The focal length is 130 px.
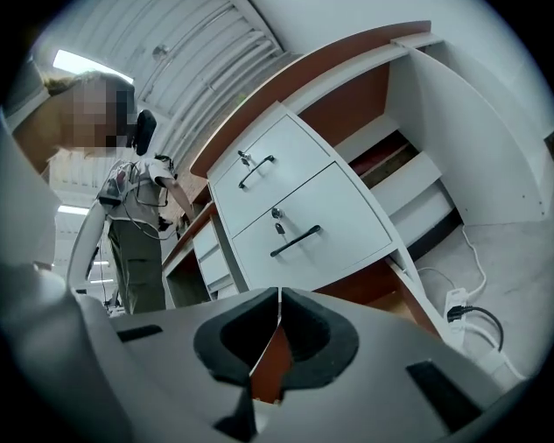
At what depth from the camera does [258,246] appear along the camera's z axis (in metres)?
0.29

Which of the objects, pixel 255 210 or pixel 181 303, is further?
pixel 181 303

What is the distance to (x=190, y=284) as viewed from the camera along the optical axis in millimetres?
954

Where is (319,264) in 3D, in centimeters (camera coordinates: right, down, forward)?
(7.7, 7.8, 22.4)

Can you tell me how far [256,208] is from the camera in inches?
11.78

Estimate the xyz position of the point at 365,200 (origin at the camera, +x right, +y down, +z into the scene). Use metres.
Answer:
(0.149, -0.036, 0.196)

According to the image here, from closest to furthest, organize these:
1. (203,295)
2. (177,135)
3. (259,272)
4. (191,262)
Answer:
(259,272), (191,262), (203,295), (177,135)

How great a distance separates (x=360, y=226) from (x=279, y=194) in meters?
0.17

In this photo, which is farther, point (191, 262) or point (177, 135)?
point (177, 135)

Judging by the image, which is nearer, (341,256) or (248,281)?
(341,256)

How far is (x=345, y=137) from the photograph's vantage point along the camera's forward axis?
0.56 metres

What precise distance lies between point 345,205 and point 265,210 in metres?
0.16

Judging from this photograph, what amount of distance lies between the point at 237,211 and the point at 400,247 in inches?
13.60

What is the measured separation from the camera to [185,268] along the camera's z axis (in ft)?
2.76

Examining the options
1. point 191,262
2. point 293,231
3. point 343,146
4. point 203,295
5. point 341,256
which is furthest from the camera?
point 203,295

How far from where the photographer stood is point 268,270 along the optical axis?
274 mm

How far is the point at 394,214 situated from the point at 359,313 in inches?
28.88

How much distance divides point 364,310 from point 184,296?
50.40 inches

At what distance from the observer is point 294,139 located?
264 mm

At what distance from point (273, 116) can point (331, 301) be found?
0.40 meters

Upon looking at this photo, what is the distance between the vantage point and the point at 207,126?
1.54 meters

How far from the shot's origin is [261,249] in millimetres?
286

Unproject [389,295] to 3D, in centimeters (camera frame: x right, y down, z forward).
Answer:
(26.8, 17.9, 23.3)
